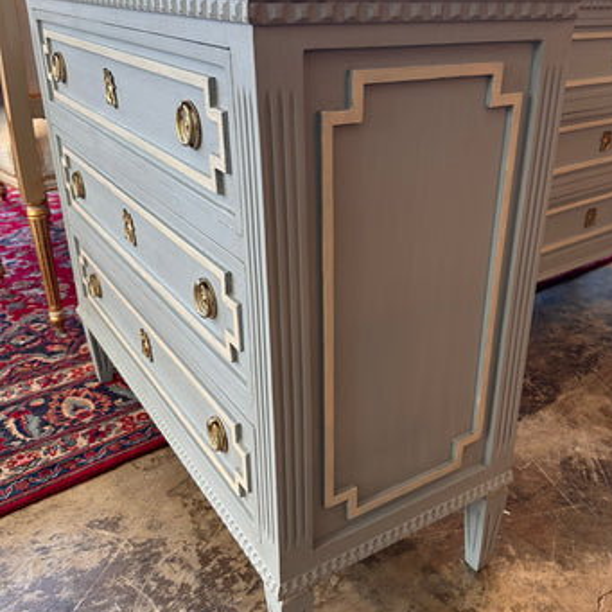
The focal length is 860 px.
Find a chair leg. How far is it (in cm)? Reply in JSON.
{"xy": [45, 259], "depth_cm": 207.6}
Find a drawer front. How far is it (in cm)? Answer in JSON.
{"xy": [166, 370], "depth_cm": 141.1}
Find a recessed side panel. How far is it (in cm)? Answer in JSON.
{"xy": [411, 275], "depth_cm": 118.5}
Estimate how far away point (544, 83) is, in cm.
119.3
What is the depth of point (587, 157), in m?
2.04
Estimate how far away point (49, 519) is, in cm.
156.8
